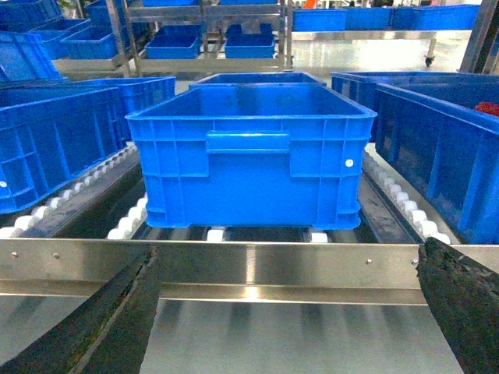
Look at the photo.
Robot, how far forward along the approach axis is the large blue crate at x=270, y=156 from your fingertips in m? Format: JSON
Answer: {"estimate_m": 0.293}
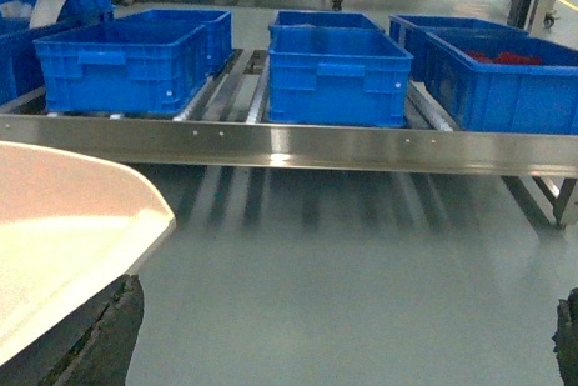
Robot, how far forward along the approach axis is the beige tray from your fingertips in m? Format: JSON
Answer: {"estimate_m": 0.152}
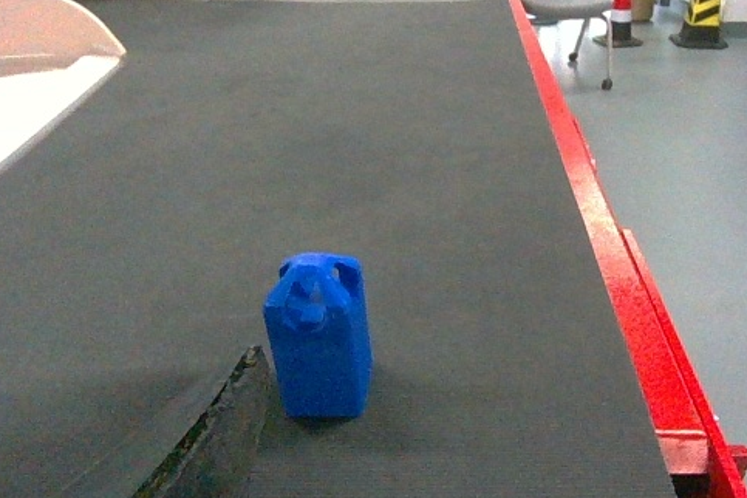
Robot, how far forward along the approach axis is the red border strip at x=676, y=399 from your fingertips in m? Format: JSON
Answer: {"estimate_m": 0.194}
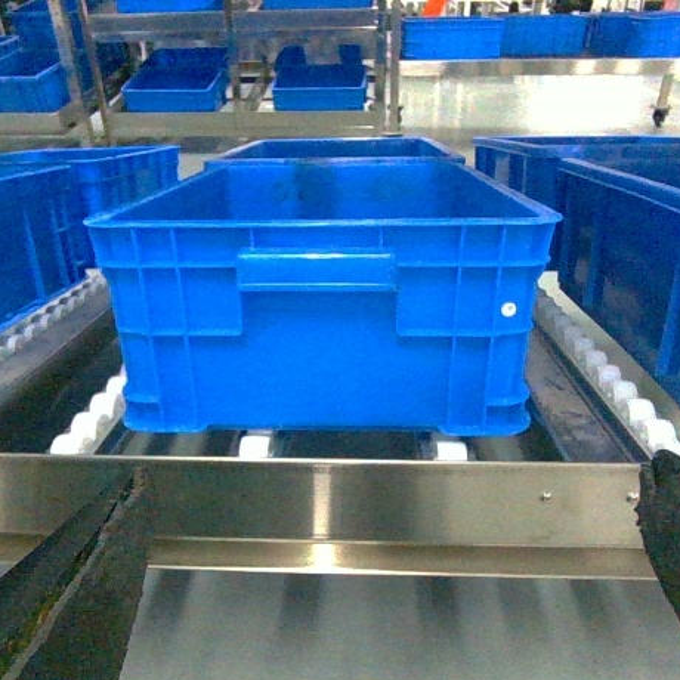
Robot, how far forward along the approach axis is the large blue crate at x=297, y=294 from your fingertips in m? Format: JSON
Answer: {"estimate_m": 0.294}
